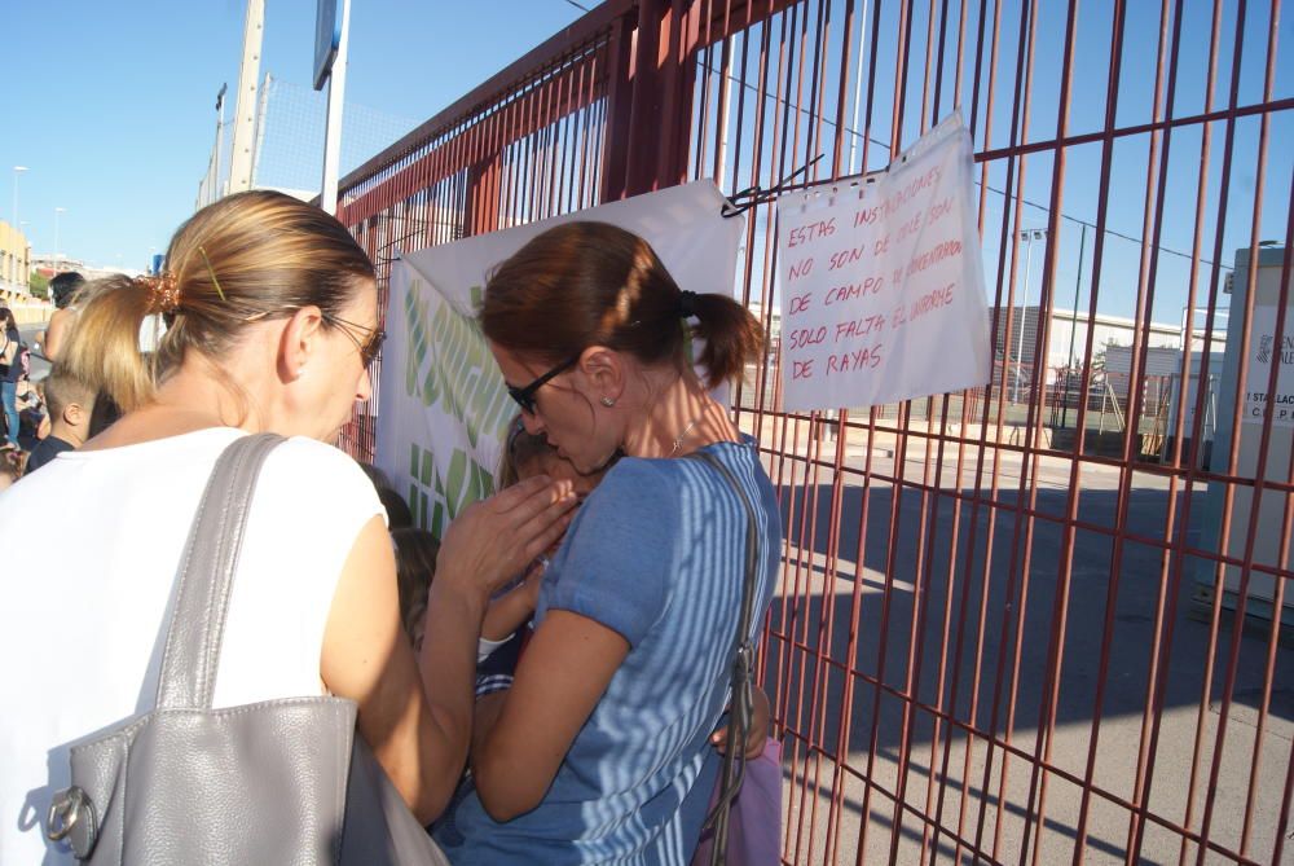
The segment joining the wire tie on fence at <762, 193> and the white banner at <458, 360> has a length of 2.4 ft.
The white banner at <458, 360> is farther from the camera than the wire tie on fence at <762, 193> by 1.6 ft.
In camera coordinates, the handbag strap at <208, 576> has a depth of 2.7 ft.
In terms of distance to the camera, between the small white sign on fence at <884, 282> and the spot at <272, 259> the larger belongs to the small white sign on fence at <884, 282>.
From where the picture was taken, the spot at <837, 234> is about 4.5 ft away.
From the viewpoint of this photo, the spot at <729, 562> is 3.2 ft away.
Going straight from the spot at <910, 370> to the spot at <837, 234> covers 0.7 ft.
The distance separating the small white sign on fence at <884, 282> and the handbag strap at <208, 576> is roughly 2.7 ft.
